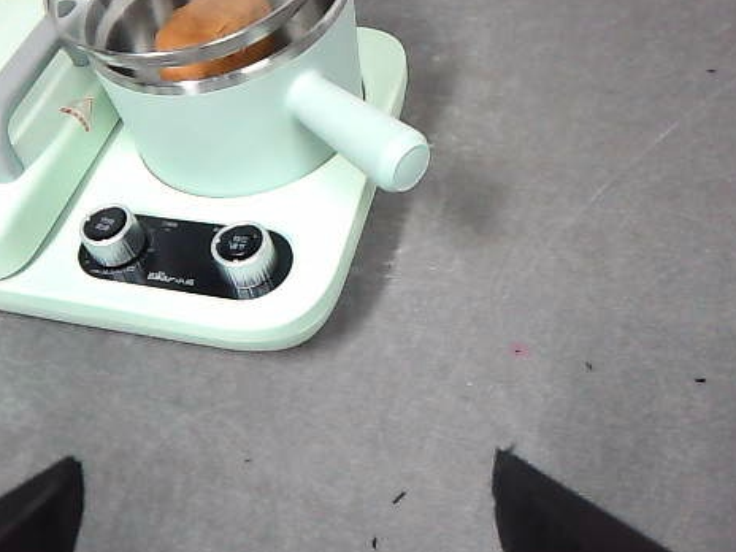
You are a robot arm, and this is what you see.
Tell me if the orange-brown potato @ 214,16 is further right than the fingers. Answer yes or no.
no
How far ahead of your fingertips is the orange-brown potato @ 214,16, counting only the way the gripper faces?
324 mm
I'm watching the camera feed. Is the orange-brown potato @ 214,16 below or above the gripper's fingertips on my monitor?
above
